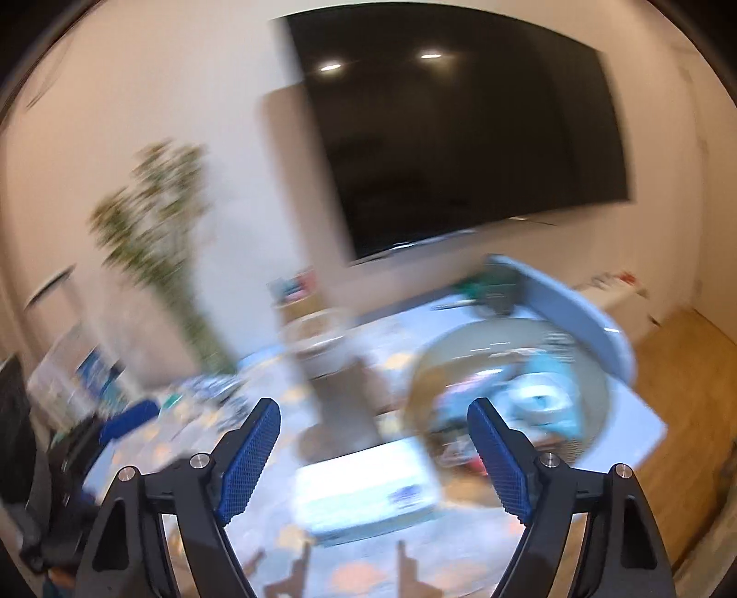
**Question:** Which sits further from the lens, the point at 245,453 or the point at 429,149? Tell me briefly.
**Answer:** I think the point at 429,149.

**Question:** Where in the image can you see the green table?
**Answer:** I can't find the green table in this picture.

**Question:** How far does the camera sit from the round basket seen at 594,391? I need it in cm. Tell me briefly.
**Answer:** About 27.2 centimetres.

